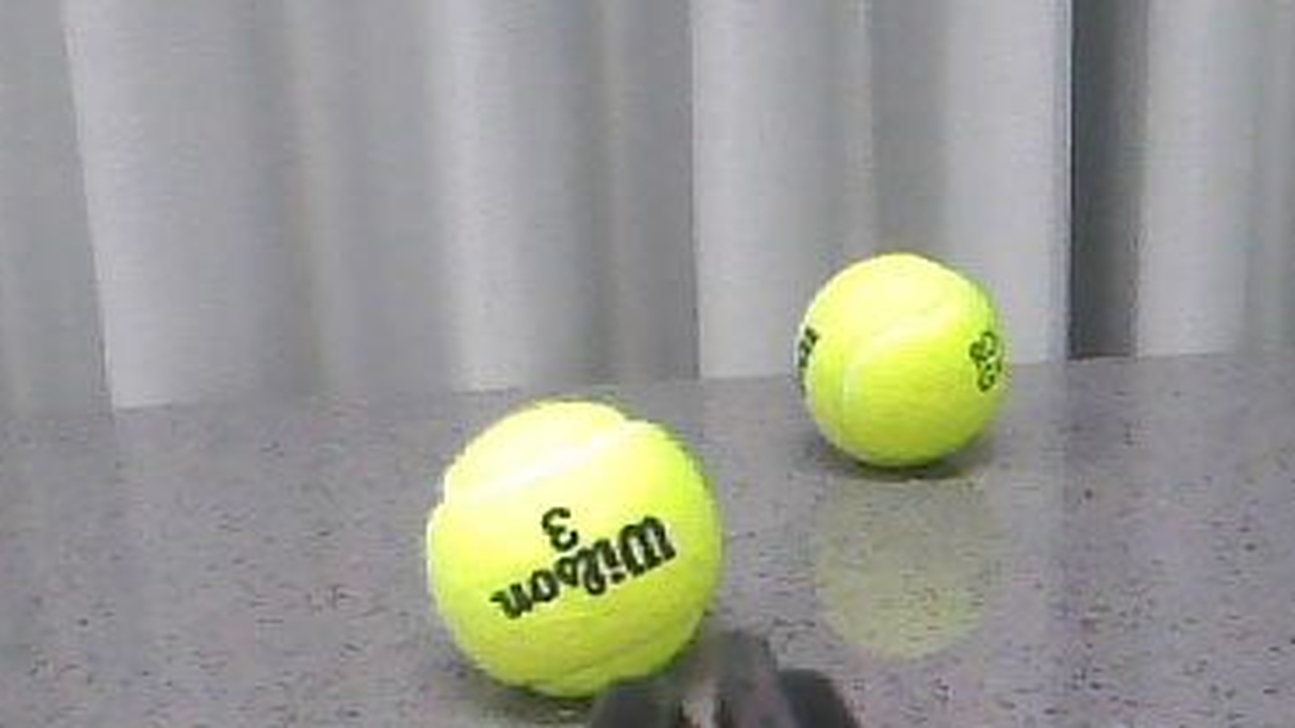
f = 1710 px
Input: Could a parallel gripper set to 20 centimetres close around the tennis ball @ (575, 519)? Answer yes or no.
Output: yes
